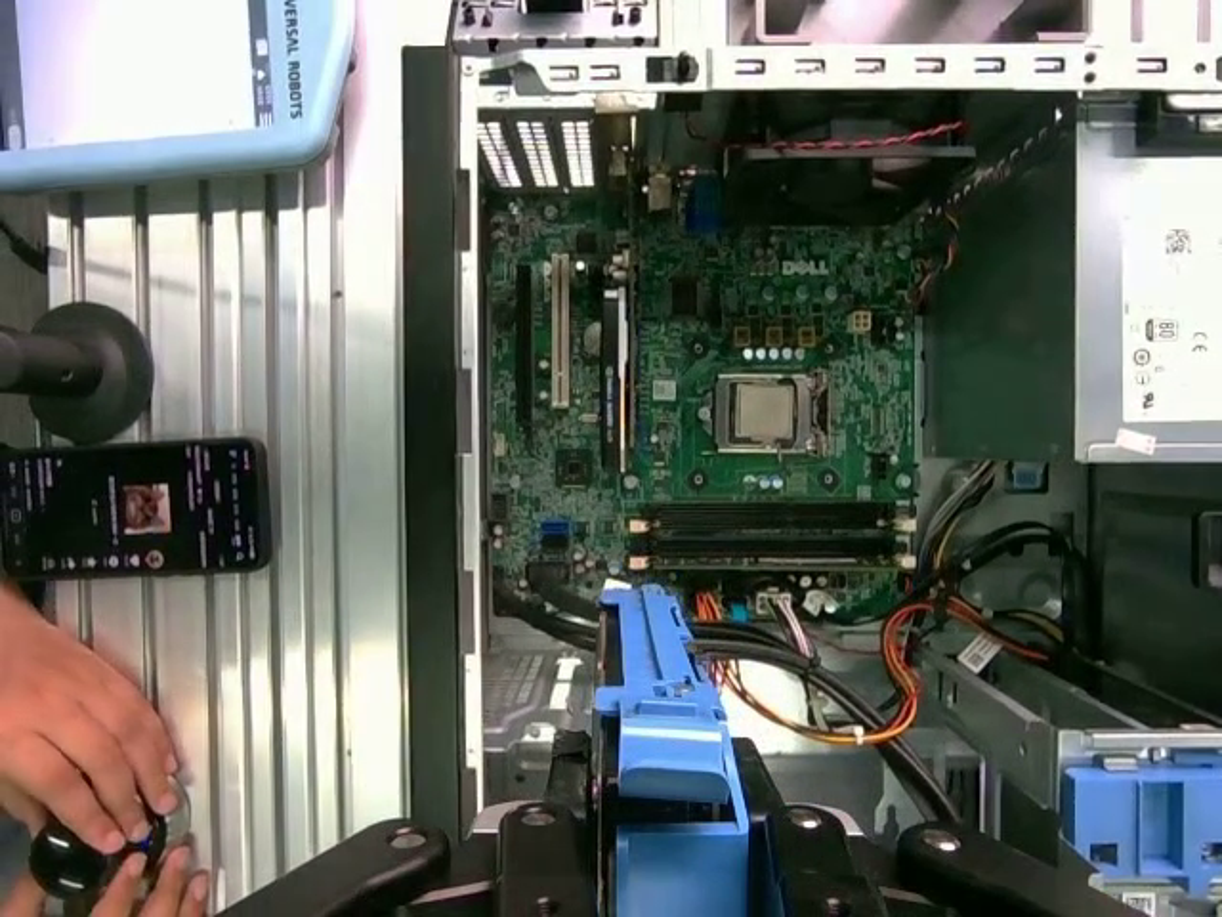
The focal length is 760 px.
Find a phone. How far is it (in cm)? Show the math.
Pixel: (136, 507)
Edges: (131, 444), (136, 576)
Apparent size = sqrt((136 - 131)^2 + (576 - 444)^2) = 132 px
Physical size: about 7.8 cm
Depth = focal length * physical size / apparent size = 760 * 7.8 / 132 = 44.9 cm
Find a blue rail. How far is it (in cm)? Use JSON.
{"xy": [659, 723], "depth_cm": 13.4}
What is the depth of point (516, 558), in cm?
43.4
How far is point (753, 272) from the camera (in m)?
0.43
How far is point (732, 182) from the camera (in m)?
0.32
